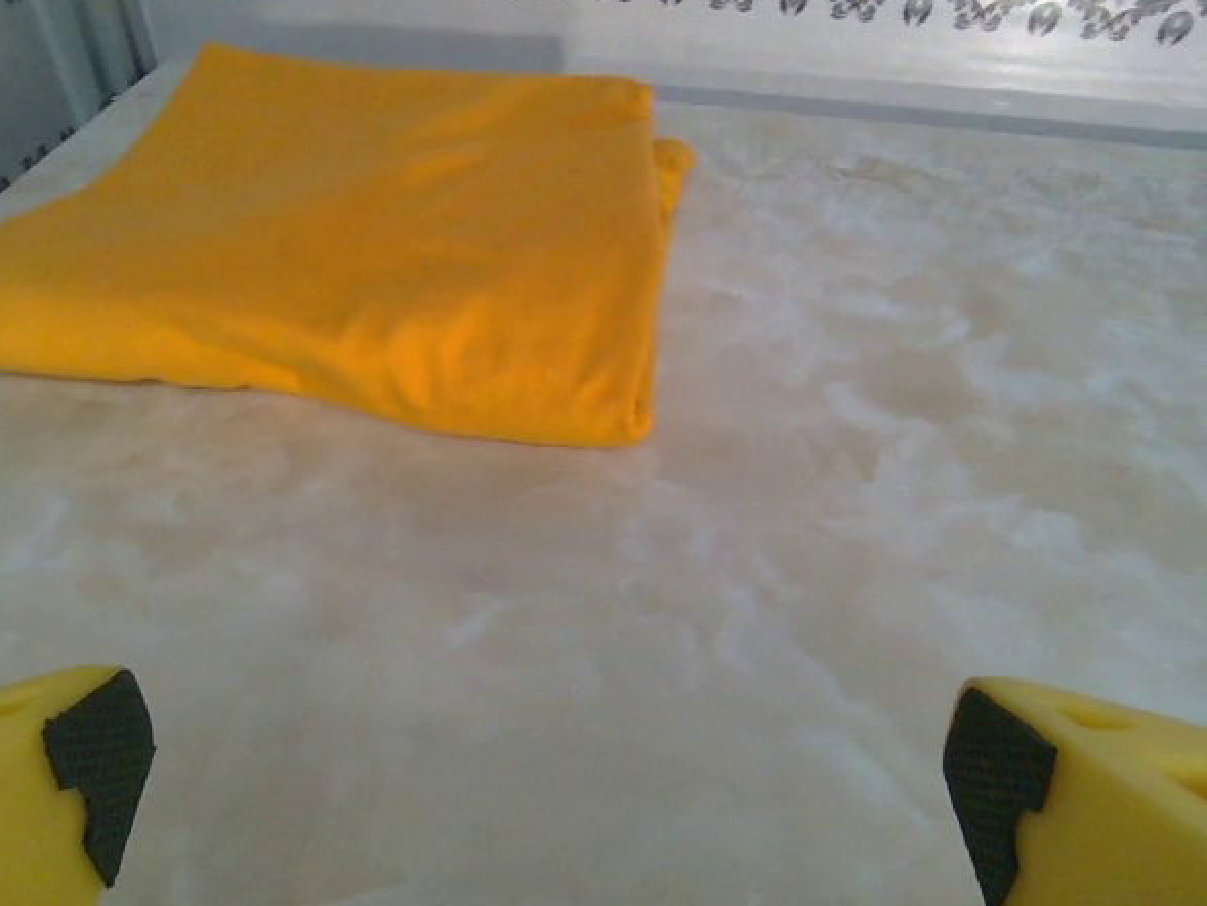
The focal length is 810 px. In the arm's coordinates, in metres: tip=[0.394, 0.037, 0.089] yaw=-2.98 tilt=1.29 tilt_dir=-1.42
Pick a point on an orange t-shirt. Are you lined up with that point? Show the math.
Orange t-shirt: pixel (367, 251)
Where the gripper would land if lowered vertically: below the image
Gap right in the image ≈ -0.051 m
Gap up in the image ≈ 0.161 m
Image right, in the arm's axes = (cos(yaw), sin(yaw)) = (cos(-2.98), sin(-2.98)) = (-0.987, -0.161)
Image up, in the arm's axes = (-sin(yaw), cos(yaw)) = (0.161, -0.987)
Move = gap right · image right + gap up · image up = -0.051 · (-0.987, -0.161) + 0.161 · (0.161, -0.987) = (0.076, -0.151) m
Goal = tip + move = (0.394, 0.037) + (0.076, -0.151) = (0.470, -0.114) m
Length of the move = √(0.076² + (-0.151)²) = 0.169 m
Lined up (within 0.02 m)? 0.169 ≥ 0.02, so no
